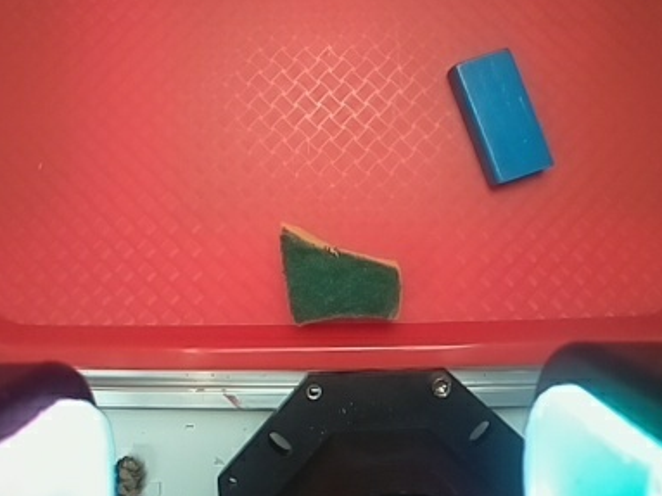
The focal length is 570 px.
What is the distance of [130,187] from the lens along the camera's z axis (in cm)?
29.2

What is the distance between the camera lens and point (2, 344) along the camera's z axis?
11.17 inches

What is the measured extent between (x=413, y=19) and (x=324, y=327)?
0.166 meters

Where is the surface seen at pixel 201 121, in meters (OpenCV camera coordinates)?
(-0.068, -0.065, 0.292)

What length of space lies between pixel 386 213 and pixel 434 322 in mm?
60

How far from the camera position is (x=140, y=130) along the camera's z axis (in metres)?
0.291

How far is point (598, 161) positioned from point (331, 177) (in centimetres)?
13.9

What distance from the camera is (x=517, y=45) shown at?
0.294 metres

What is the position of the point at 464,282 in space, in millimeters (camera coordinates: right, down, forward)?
(67, 18, 295)

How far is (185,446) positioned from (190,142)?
0.513 ft

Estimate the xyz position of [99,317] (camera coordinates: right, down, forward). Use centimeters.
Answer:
(-12.0, 3.7, 29.2)

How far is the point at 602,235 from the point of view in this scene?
0.970 ft

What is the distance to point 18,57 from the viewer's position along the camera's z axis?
29.0cm

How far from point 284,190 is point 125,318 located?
0.346ft

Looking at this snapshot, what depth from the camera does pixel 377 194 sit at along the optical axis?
29.3cm

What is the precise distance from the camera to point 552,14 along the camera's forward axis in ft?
0.964

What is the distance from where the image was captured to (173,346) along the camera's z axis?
28.5 cm

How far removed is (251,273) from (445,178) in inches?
4.35
